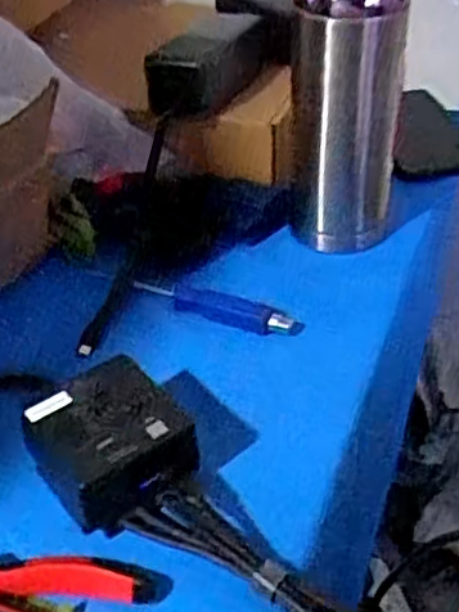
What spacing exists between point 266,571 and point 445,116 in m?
0.559

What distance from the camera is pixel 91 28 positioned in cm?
77.9

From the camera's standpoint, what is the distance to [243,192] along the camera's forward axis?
664 mm

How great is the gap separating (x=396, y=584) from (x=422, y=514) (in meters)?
0.085

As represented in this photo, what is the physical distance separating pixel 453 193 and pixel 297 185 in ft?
0.666

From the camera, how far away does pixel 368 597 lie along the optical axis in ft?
3.033

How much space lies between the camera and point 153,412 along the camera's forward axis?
43.9 cm

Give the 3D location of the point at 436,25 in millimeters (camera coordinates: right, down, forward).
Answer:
(184, -251, 725)

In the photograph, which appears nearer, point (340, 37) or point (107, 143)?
point (340, 37)

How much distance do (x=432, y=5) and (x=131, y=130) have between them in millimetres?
278

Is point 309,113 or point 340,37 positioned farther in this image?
point 309,113

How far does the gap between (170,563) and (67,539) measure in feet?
0.203

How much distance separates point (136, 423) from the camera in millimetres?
436

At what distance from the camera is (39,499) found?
45.4 centimetres

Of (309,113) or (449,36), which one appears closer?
(309,113)

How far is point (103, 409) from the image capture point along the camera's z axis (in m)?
0.444

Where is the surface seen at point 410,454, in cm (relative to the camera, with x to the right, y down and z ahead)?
(21.6, 17.8, 96.4)

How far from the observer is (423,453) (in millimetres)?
968

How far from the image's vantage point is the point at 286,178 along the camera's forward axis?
27.07 inches

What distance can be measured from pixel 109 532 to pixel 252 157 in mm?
358

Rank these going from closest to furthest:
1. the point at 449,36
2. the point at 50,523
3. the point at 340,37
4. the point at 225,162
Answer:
the point at 50,523, the point at 340,37, the point at 225,162, the point at 449,36

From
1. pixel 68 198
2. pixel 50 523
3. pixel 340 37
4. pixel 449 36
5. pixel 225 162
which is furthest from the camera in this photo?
pixel 449 36

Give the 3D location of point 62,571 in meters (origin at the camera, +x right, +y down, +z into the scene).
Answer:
(-0.085, 0.135, 0.400)
